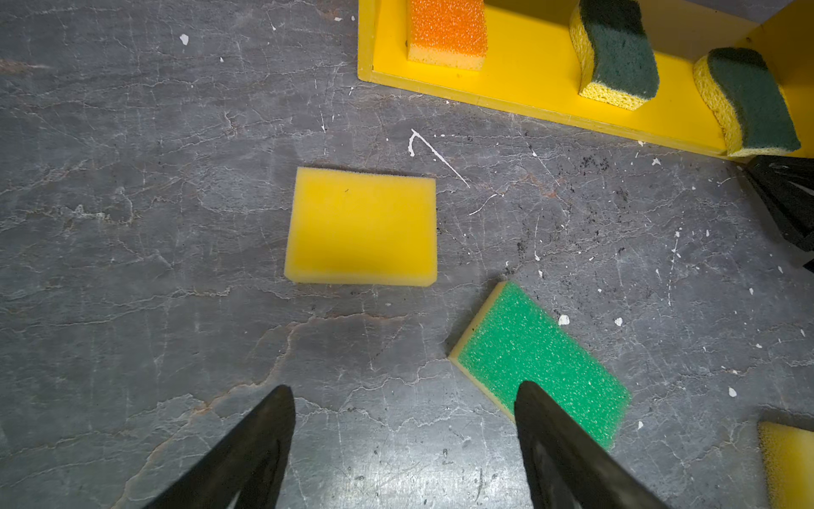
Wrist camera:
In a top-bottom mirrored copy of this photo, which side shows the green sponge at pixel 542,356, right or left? Right.
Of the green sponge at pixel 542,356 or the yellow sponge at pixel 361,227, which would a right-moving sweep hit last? The green sponge.
